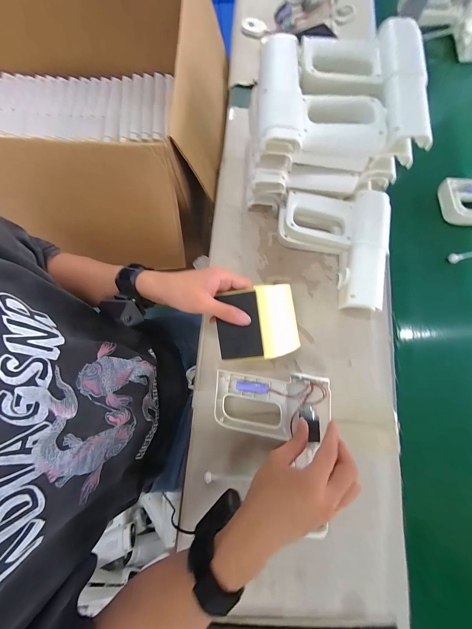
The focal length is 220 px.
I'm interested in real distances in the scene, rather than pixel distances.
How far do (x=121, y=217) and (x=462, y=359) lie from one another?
1215 mm

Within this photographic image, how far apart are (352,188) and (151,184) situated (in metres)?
0.34

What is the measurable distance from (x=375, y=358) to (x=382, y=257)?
174 mm

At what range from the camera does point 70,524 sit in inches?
9.58

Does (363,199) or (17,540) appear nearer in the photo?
(17,540)

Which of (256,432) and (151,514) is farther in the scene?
(151,514)

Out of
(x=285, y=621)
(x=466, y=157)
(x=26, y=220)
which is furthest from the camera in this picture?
(x=466, y=157)

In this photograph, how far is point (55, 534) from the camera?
219mm

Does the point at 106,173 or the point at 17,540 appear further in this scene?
the point at 106,173

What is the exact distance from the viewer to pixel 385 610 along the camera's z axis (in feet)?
1.04

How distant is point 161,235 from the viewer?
1.401ft

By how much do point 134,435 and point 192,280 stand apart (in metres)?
0.28

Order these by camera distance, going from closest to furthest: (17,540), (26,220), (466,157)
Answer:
(17,540) → (26,220) → (466,157)

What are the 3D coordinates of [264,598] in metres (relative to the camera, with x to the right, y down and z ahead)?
(0.042, 0.419, 0.323)

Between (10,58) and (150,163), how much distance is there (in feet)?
2.96

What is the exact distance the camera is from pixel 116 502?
1.096ft

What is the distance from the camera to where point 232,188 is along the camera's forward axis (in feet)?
1.48

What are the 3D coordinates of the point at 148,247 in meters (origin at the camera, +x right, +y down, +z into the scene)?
(-0.177, -0.136, 0.440)

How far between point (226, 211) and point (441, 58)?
713 millimetres

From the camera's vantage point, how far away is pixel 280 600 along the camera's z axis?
318 mm

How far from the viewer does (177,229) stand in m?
0.42

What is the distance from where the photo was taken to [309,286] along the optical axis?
415 mm

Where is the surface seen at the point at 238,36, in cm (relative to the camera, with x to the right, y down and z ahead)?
(0.7, -69.6, 54.7)
